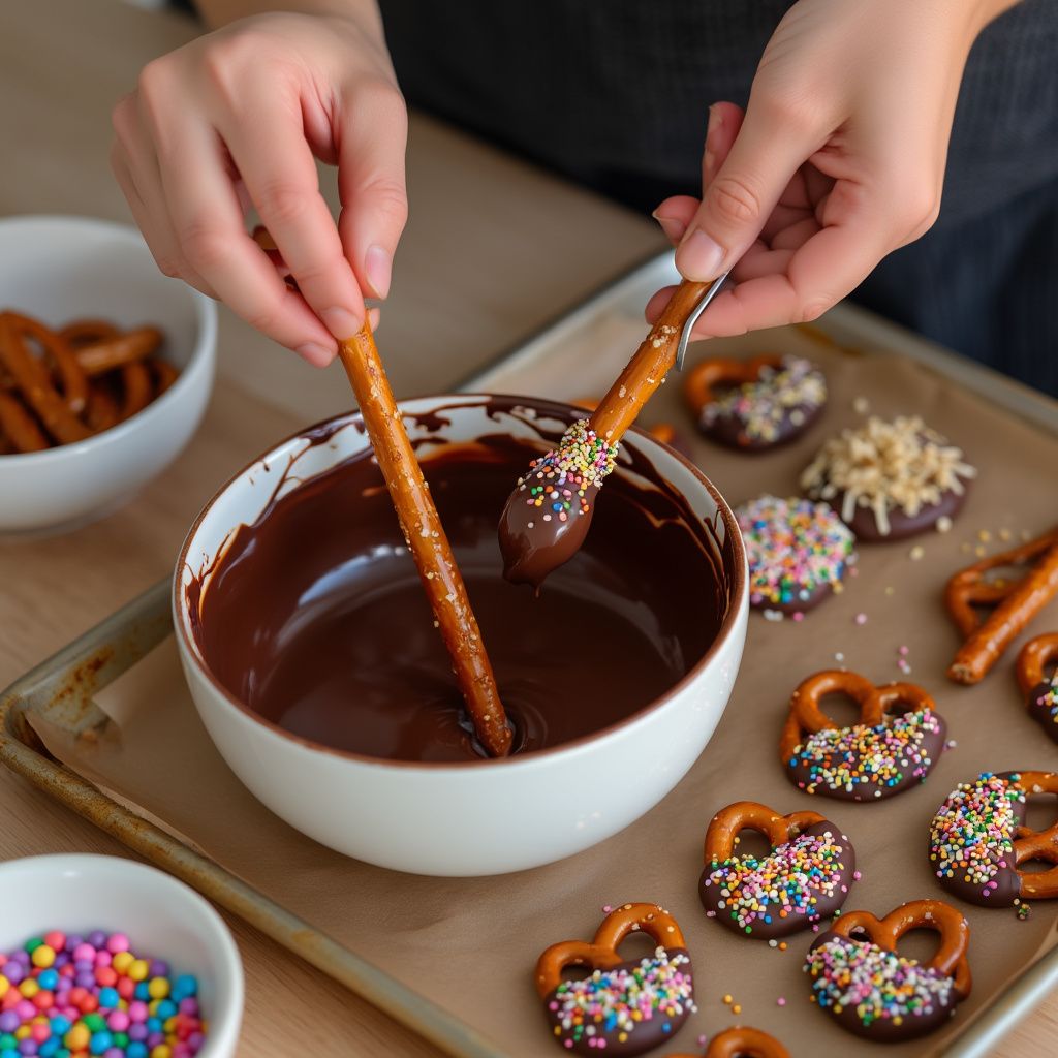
[request] depth of pixel (232,342) relative to the sprinkle-covered pretzel @ (864,743), how much more
I need it in cm. A rough figure will do.
[reply] 19
[request] Which is the more distant of pixel (908,33) and pixel (662,88)?
[reply] pixel (662,88)
[request] What's the camera depth reading for pixel (210,790) in cm? A rough figure will do.
[reply] 61
[request] Determine whether the bowl of melted chocolate @ (381,661) is positioned at a distance of less than 30 centimetres from the camera.
[reply] No
